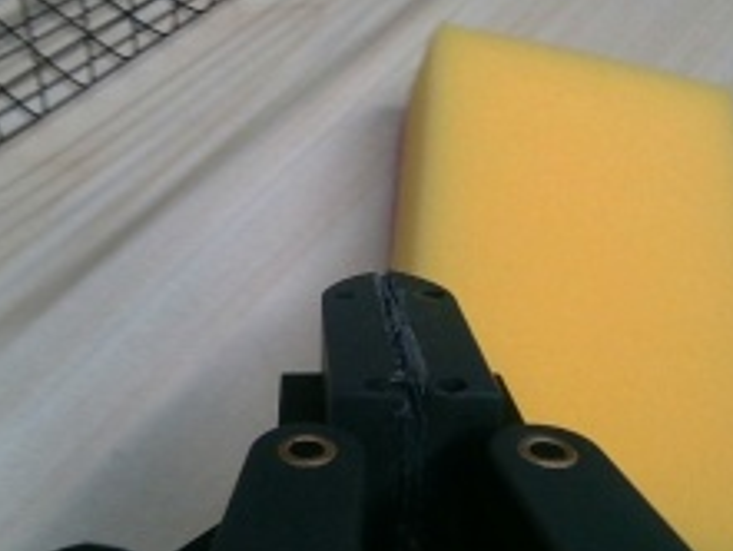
Prompt: Quick one: depth of the point at [446, 184], in centimeters? Return JSON.
Response: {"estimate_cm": 14}

Prompt: How far do you reckon the point at [446, 184] is from the point at [519, 522], in centimeters? Return JSON.
Response: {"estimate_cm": 9}

Prompt: The point at [330, 127] or the point at [38, 277]: which one is nearer the camera? Return JSON.
Response: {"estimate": "point at [38, 277]"}

Prompt: At what distance from the camera does the point at [519, 522] appear, in centimeters? Return JSON.
Response: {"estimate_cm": 6}

Prompt: Checking: how far is the point at [651, 456] from the point at [618, 260], in centimeters? Return JSON.
Response: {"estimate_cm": 5}

Prompt: Depth reading at the point at [41, 101], in centimeters? Return JSON.
Response: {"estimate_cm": 16}

